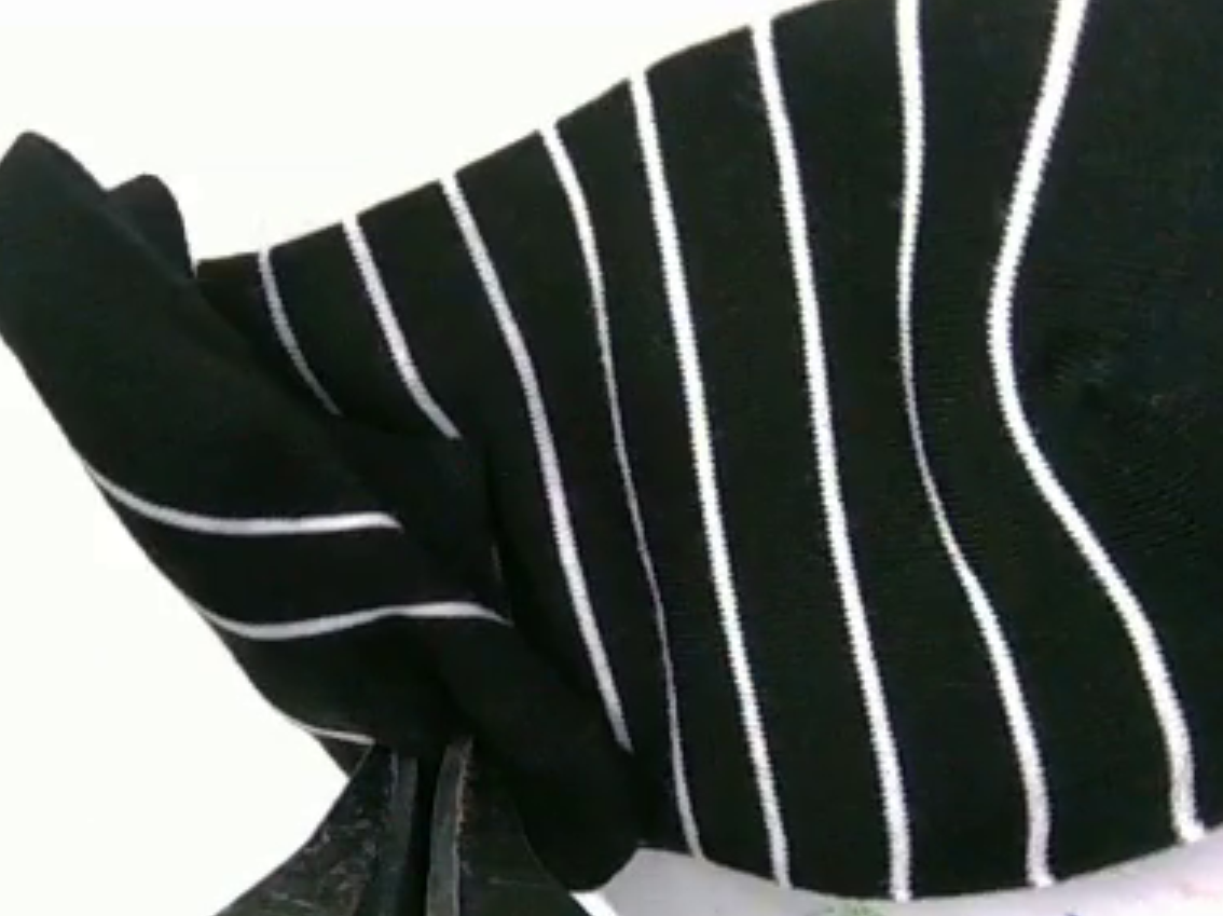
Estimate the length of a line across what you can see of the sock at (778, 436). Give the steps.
True size ≈ 8.3 cm
Endpoints: (705, 46), (864, 896)
Size in the image = √((864 − 705)² + (896 − 46)²) = 865 px
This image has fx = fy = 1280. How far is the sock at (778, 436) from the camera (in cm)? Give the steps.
Distance from the camera = focal length × true size / size in the image = 1280 × 8.3 / 865 = 12.3 cm
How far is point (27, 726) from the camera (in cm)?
21.0
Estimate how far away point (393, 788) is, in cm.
12.3
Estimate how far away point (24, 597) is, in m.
0.202
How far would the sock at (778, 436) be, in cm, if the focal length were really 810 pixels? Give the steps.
Distance from the camera = focal length × true size / size in the image = 810 × 8.3 / 865 = 7.8 cm
